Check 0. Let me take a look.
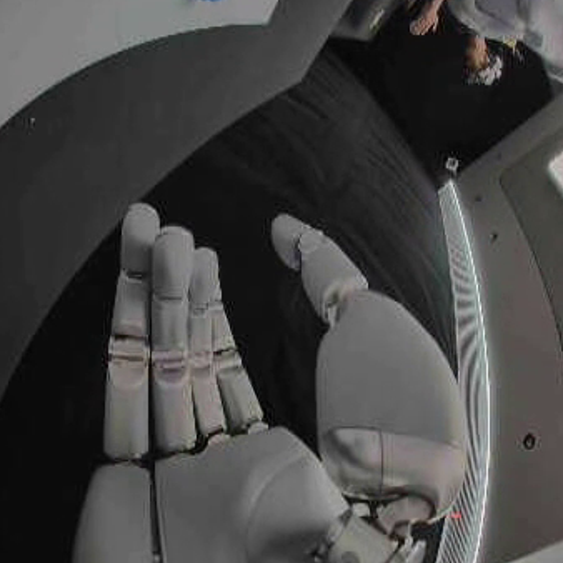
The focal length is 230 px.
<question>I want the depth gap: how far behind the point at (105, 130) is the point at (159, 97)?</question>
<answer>4.0 cm</answer>
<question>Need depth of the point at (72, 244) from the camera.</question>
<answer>17.5 cm</answer>
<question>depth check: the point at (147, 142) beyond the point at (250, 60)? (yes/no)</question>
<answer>no</answer>
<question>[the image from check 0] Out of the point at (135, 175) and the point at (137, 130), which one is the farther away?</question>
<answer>the point at (135, 175)</answer>
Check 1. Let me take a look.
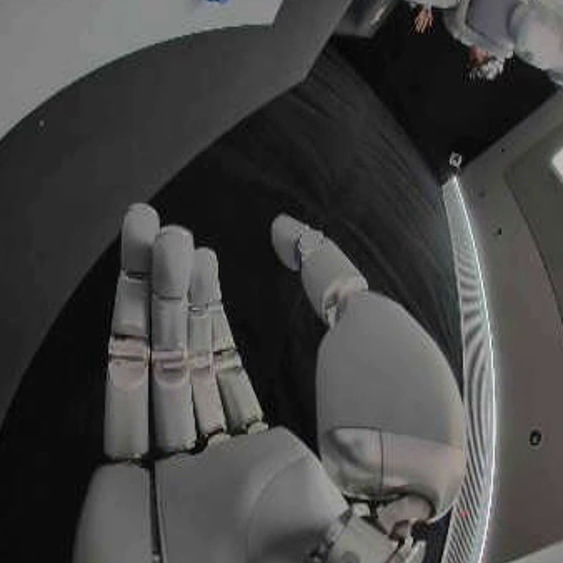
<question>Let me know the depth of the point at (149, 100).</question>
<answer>16.0 cm</answer>
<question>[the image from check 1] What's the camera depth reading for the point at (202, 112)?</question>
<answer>27.0 cm</answer>
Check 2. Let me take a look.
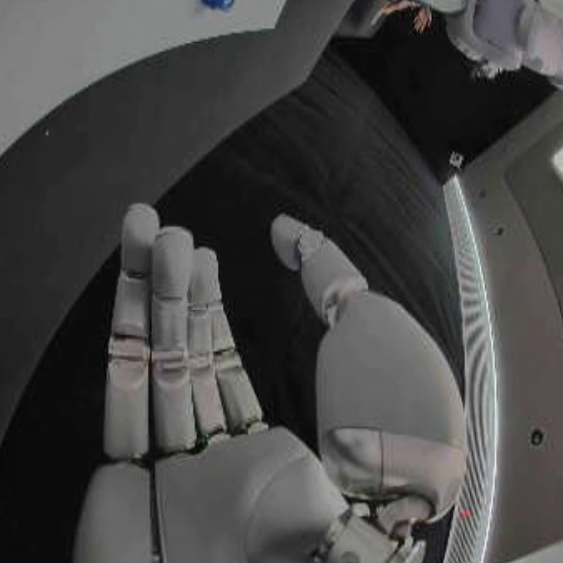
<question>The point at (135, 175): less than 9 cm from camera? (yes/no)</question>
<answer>no</answer>
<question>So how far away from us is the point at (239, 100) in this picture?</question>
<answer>34.0 cm</answer>
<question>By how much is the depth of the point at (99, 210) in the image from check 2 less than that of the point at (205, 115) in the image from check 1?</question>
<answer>11.3 cm</answer>
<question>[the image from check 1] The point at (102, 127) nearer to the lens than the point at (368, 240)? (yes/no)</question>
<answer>yes</answer>
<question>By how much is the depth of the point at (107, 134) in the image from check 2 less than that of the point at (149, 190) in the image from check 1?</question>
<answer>13.9 cm</answer>
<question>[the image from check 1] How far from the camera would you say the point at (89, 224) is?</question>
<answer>17.6 cm</answer>
